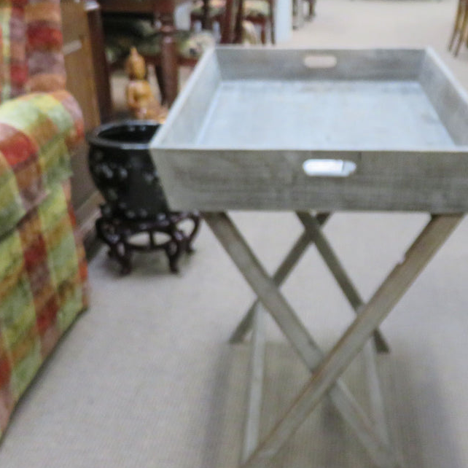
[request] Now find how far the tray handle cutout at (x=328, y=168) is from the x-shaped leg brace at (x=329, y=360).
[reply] 31 cm
